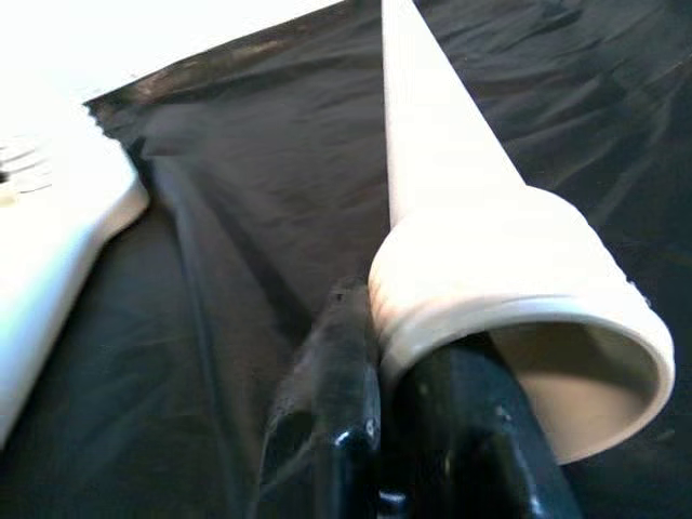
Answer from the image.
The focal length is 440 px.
pixel (49, 181) z distance from camera: 0.296 metres.
pixel (315, 332) distance to camera: 0.070 metres.
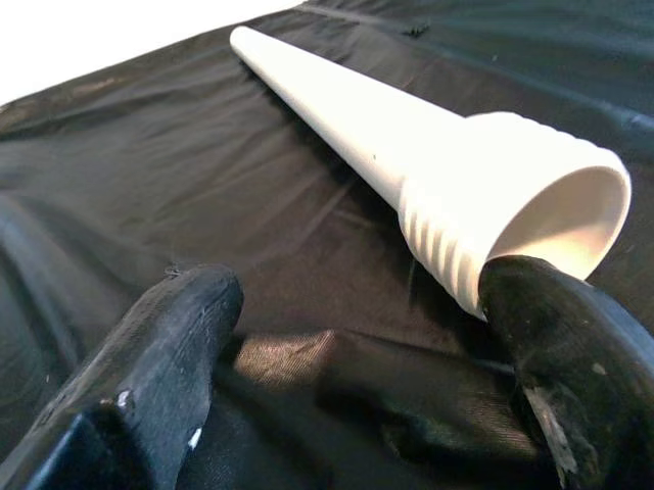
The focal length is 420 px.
pixel (95, 353) z distance from camera: 0.064 metres.
pixel (282, 354) distance to camera: 0.109 metres.
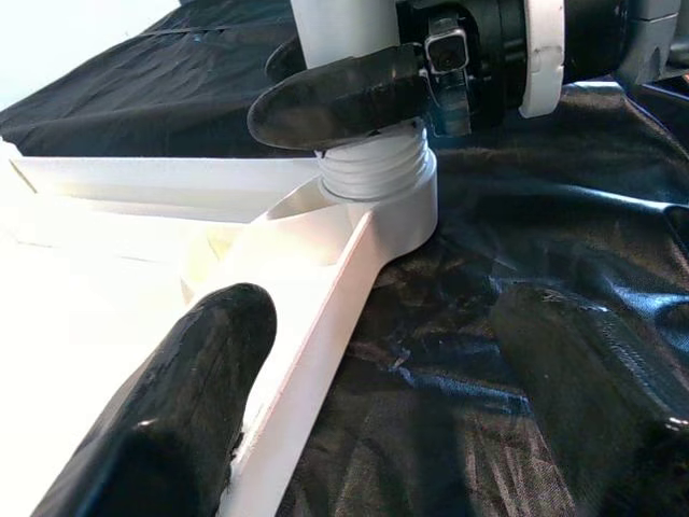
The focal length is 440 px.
pixel (500, 149) z distance from camera: 0.232 metres.
pixel (211, 237) distance to camera: 0.196 metres.
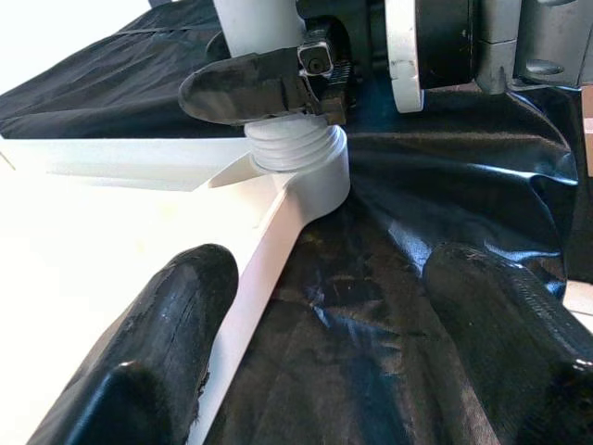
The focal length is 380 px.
pixel (372, 375) z distance from camera: 0.138 metres.
pixel (205, 347) distance to camera: 0.079 metres.
